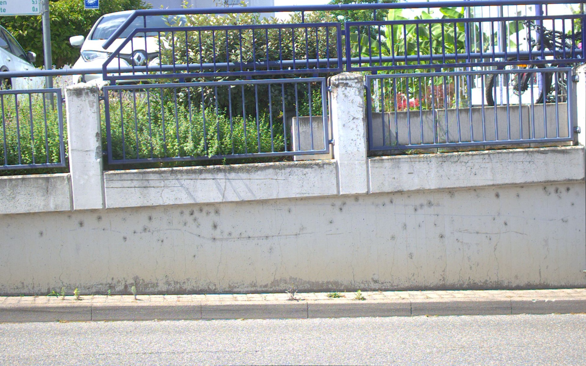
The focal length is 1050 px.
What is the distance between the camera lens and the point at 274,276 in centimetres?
1029

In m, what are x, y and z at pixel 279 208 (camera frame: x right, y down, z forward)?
(-0.11, 0.28, 10.21)

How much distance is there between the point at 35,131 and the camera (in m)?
10.3

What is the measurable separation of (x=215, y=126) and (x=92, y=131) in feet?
4.01

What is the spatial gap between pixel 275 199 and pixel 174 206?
3.17 ft

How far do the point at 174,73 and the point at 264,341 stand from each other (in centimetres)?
300

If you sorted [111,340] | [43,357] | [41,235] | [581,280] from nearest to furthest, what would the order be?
[43,357] → [111,340] → [41,235] → [581,280]

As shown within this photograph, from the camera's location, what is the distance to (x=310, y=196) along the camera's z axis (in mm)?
10170

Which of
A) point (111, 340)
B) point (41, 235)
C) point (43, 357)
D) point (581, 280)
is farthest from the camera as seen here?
point (581, 280)

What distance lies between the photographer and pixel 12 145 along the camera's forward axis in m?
9.96

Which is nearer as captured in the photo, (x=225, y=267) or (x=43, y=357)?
(x=43, y=357)

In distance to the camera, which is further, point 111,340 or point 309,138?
point 309,138

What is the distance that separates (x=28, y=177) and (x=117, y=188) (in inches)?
36.3

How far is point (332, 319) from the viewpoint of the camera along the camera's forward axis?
986cm

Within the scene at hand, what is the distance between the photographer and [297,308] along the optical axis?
985 cm

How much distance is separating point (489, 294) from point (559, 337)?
157 cm

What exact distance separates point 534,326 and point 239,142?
3292 millimetres

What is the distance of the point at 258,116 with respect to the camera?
11.2 metres

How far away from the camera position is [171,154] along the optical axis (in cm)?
1010

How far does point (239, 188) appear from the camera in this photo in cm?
1008

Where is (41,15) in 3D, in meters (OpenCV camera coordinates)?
(-2.59, -1.69, 10.86)

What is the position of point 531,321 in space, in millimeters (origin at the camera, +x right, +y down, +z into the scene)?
(2289, 1343, 9948)

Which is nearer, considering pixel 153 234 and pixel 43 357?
pixel 43 357
